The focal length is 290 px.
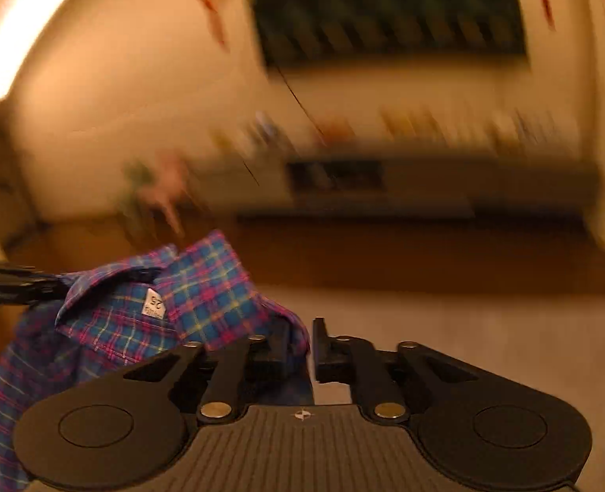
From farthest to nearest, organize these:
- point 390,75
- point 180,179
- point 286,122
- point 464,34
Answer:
point 180,179 → point 286,122 → point 390,75 → point 464,34

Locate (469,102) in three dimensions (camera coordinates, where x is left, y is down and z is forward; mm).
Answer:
(-897, -791, 1271)

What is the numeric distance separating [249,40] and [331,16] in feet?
1.781

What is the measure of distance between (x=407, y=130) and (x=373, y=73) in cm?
37.0

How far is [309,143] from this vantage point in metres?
1.677

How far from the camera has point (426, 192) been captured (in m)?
1.313

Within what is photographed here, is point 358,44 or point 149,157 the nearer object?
point 358,44

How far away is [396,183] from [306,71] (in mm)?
781

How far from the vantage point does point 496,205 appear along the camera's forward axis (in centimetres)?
121.1

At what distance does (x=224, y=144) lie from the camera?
1.901m

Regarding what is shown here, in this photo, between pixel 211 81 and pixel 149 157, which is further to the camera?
pixel 149 157

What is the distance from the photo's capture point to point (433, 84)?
1.293 meters

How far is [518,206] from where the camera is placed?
1.170 m

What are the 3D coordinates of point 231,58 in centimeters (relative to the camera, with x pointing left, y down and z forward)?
(45.7, -118.9, 155.5)

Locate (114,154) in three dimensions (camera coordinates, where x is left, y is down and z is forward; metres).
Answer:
(1.773, -0.881, 2.262)

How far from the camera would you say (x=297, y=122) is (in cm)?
167.9

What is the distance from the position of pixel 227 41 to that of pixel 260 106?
1.680 feet

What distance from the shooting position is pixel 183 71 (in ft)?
5.489

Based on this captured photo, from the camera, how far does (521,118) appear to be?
119.2 centimetres

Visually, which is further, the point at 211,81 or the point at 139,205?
the point at 139,205

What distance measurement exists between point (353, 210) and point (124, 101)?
6.858 ft

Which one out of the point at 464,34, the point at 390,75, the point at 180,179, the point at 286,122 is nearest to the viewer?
the point at 464,34

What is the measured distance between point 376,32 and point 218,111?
3.693ft
